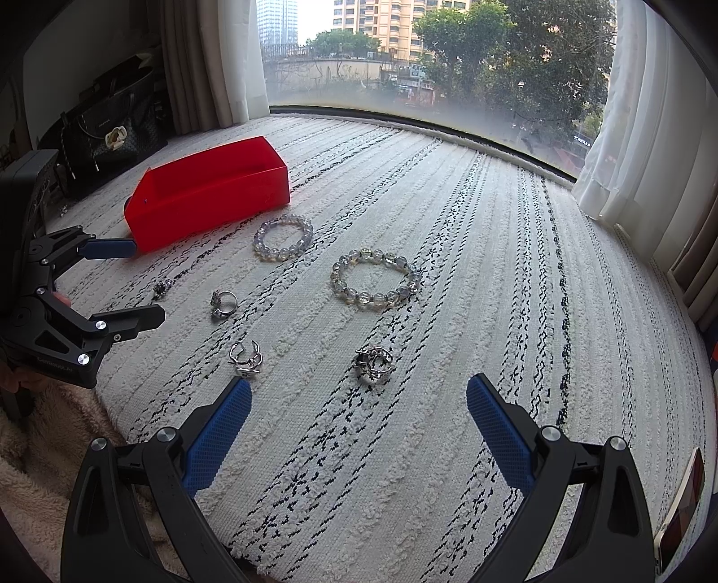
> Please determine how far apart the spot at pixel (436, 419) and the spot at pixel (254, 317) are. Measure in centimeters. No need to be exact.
approximately 15 cm
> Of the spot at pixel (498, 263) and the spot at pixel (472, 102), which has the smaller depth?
the spot at pixel (498, 263)
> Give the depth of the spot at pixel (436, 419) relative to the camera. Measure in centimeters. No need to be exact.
approximately 16 cm
